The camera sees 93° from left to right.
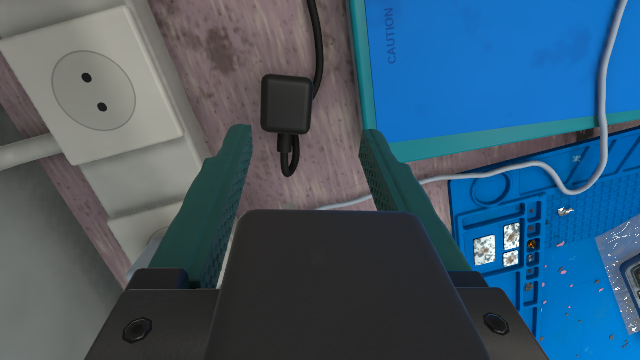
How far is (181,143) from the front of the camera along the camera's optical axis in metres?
0.223

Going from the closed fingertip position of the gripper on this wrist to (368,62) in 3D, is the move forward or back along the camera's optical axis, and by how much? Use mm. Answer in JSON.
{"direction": "forward", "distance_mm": 54}

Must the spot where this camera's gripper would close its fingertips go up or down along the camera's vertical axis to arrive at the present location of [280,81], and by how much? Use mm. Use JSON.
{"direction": "up", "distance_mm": 44}

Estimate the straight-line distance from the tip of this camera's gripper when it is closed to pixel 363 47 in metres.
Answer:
0.096

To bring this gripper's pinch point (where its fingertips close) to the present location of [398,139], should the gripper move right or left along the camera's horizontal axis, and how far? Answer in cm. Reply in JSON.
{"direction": "right", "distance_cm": 7.0}

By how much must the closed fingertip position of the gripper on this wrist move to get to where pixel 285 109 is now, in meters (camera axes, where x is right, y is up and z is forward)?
(-0.016, 0.026, 0.040)

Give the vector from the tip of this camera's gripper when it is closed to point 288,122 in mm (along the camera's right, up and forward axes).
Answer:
(-15, 18, 43)

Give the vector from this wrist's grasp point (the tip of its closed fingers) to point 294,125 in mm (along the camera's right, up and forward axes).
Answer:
(-11, 16, 44)

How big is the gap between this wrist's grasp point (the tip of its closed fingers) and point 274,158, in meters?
0.103

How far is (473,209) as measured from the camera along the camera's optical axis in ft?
0.964

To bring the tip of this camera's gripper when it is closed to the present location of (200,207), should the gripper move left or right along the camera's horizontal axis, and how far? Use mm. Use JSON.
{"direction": "left", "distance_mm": 32}

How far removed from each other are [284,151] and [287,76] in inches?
2.05

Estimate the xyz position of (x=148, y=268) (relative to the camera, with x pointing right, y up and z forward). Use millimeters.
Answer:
(-42, -22, 74)

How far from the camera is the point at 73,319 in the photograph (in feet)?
0.874

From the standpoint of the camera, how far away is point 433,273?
4.1cm

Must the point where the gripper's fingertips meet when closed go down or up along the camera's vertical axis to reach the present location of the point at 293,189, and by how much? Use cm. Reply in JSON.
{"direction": "down", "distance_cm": 3.0}

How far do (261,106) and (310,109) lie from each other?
3.4cm

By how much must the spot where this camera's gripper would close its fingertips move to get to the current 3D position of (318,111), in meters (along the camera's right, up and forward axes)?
(0.006, 0.035, 0.085)

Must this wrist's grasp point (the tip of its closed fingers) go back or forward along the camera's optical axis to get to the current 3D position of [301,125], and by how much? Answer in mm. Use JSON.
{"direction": "forward", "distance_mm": 45}

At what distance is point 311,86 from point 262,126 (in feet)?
0.143
